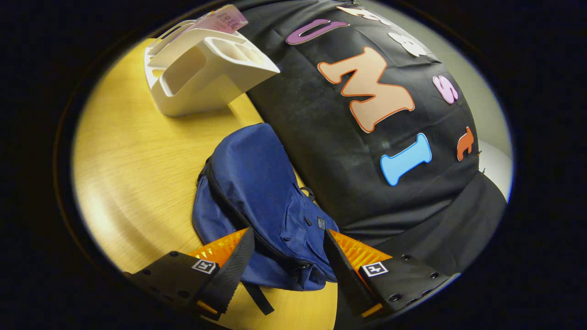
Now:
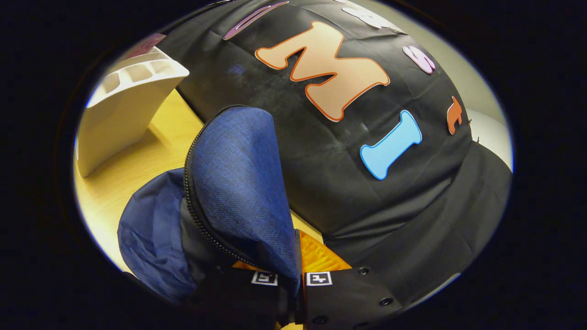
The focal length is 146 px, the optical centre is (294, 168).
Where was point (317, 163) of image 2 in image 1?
[346, 162]
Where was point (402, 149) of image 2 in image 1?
[413, 164]
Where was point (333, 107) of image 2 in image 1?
[367, 121]
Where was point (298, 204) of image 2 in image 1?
[322, 192]
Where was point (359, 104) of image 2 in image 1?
[387, 123]
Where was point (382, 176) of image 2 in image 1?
[394, 183]
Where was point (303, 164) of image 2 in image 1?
[336, 161]
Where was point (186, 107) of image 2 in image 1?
[245, 95]
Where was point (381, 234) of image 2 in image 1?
[382, 237]
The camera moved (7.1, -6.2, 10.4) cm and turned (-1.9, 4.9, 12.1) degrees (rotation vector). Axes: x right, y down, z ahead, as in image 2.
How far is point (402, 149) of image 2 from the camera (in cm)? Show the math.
Same point in image 1: (413, 164)
Lens distortion: too large to triangulate
Depth ≈ 40.8 cm
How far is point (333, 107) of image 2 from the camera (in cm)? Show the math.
Same point in image 1: (367, 121)
Lens distortion: too large to triangulate
Depth ≈ 37.8 cm
